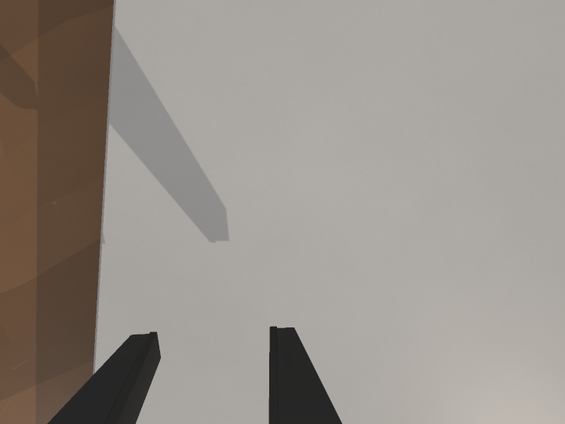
<question>depth of the box near (339, 205)
(Unit: cm)</question>
<answer>10.5 cm.</answer>
<question>The spot at (289, 275): how much farther than the spot at (135, 368)? (Unit: cm)</question>
<answer>2.7 cm.</answer>
<question>how far is the spot at (94, 157) from the box near (339, 205) in real life
(Unit: cm)</question>
<answer>7.5 cm.</answer>
<question>Is it the case that the spot at (444, 125) lies farther from the camera than the spot at (495, 402)?</question>
<answer>No.</answer>
<question>How far is the spot at (490, 309) from where the picture was taken? (Unit: cm)</question>
<answer>11.4 cm.</answer>
<question>Estimate the real-world distance between the spot at (444, 125) and the spot at (289, 275). (Unit: cm)</question>
<answer>5.4 cm.</answer>
<question>6 cm: is the spot at (94, 157) farther than that from the camera?</question>
<answer>Yes.</answer>
